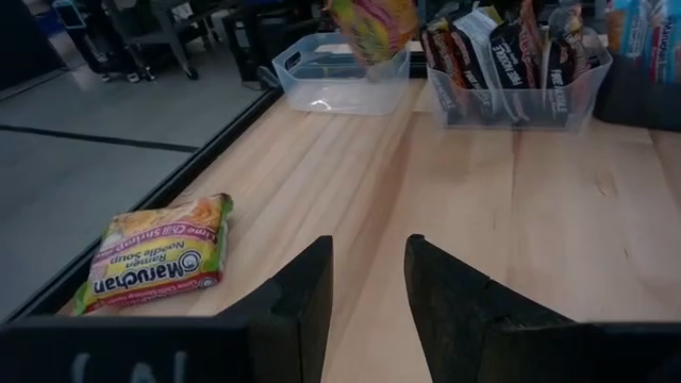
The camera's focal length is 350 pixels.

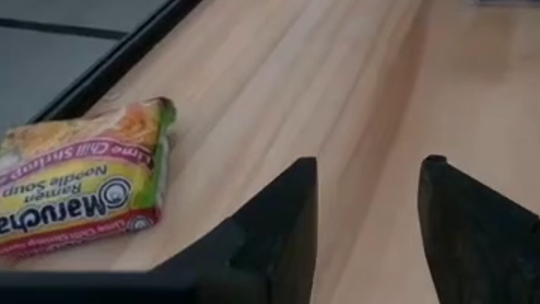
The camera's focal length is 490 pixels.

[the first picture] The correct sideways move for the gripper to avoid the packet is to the right.
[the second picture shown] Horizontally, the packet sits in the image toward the left.
